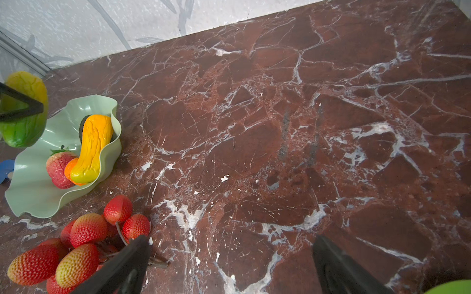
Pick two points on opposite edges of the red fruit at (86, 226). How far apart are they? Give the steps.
Actual size ≈ 3.4 cm
Edge pixels: (83, 215), (91, 242)
Apparent size = √((91 − 83)² + (242 − 215)²) = 28 px
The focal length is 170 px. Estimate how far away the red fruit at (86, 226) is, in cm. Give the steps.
Distance from the camera = focal length × actual size ÷ apparent size = 170 × 3.4 ÷ 28 = 20.6 cm
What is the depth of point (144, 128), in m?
0.357
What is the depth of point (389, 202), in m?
0.200
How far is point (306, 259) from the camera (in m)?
0.197
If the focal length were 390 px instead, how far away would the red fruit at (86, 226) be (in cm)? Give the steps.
Distance from the camera = focal length × actual size ÷ apparent size = 390 × 3.4 ÷ 28 = 47.4 cm
